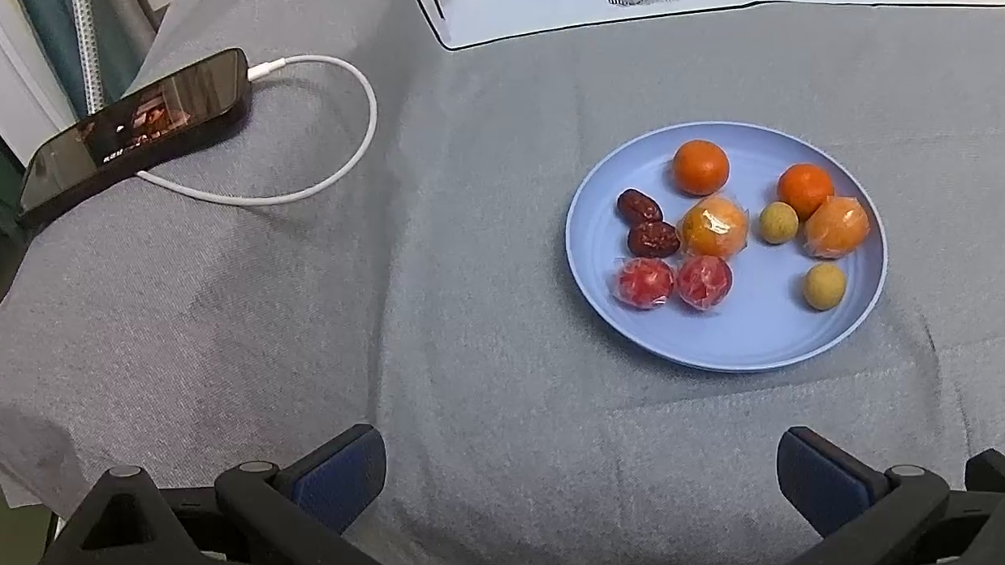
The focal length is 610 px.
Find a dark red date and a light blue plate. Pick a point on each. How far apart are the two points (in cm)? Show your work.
Dark red date: pixel (650, 239), depth ~ 36.8 cm
Light blue plate: pixel (763, 327), depth ~ 33.9 cm
Offset in the image plane ~ 8.2 cm
Depth offset = 36.8 - 33.9 = 2.9 cm
Straight-line distance = sqrt(offset in the image plane**2 + depth offset**2) = sqrt(8.2**2 + 2.9**2) = 8.7 cm
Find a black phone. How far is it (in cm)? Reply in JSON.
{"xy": [186, 111], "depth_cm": 26.1}
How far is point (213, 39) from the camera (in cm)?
31.4
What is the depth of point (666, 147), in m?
0.418
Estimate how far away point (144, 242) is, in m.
0.229
